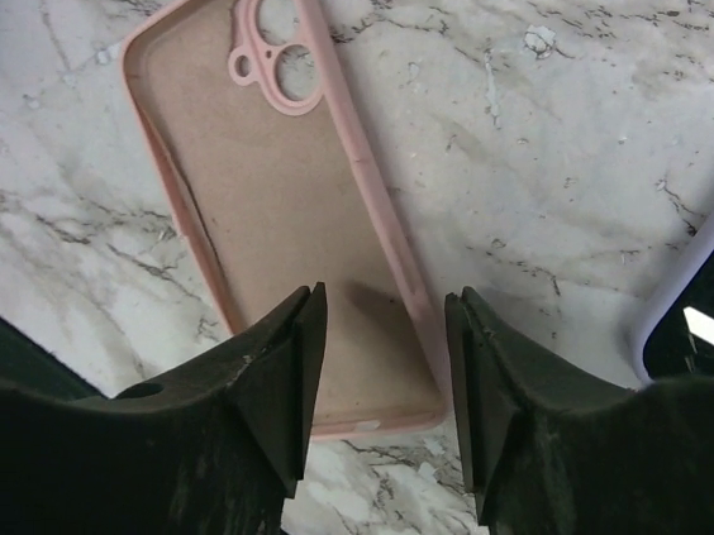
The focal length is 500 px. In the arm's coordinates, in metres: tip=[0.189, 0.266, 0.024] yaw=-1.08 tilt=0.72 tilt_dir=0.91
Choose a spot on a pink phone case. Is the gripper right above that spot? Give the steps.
Pink phone case: at (272, 206)
Going straight down, the gripper lands at: (394, 295)
Error right in the image ≈ -0.046 m
Error up in the image ≈ 0.026 m
Image right, in the arm's axes = (cos(yaw), sin(yaw)) = (cos(-1.08), sin(-1.08)) = (0.471, -0.882)
Image up, in the arm's axes = (-sin(yaw), cos(yaw)) = (0.882, 0.471)
Move = error right × image right + error up × image up = -0.046 × (0.471, -0.882) + 0.026 × (0.882, 0.471) = (0.001, 0.053) m
New position = tip + move = (0.189, 0.266) + (0.001, 0.053) = (0.190, 0.319) m
Distance to move = √(0.001² + 0.053²) = 0.053 m
Lined up (within 0.02 m)? 0.053 ≥ 0.02, so no
